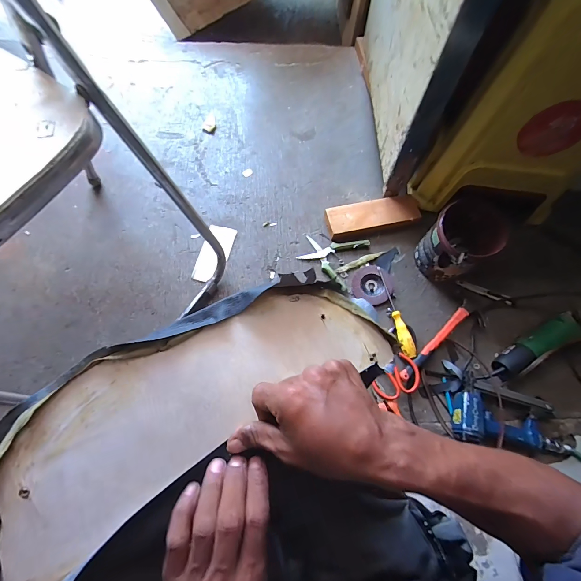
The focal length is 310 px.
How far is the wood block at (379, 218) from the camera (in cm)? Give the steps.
Edges: (326, 226), (419, 209)
Actual size across the line of sight ≈ 24.7 cm
Size in the image = √((419 - 326)² + (226 - 209)²) = 95 px
Depth = focal length × actual size / size in the image = 310 × 24.7 / 95 = 80.6 cm
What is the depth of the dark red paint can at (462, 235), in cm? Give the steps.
Edges: (417, 267), (502, 213)
Actual size across the line of sight ≈ 23.5 cm
Size in the image = √((502 - 417)² + (267 - 213)²) = 101 px
Depth = focal length × actual size / size in the image = 310 × 23.5 / 101 = 72.1 cm
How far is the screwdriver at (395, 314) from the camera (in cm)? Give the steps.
Edges: (377, 268), (414, 358)
Actual size across the line of sight ≈ 23.0 cm
Size in the image = √((414 - 377)² + (358 - 268)²) = 97 px
Depth = focal length × actual size / size in the image = 310 × 23.0 / 97 = 73.5 cm
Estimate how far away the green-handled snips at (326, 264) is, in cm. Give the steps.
Edges: (296, 257), (369, 241)
Actual size across the line of sight ≈ 19.1 cm
Size in the image = √((369 - 296)² + (257 - 241)²) = 75 px
Depth = focal length × actual size / size in the image = 310 × 19.1 / 75 = 78.9 cm
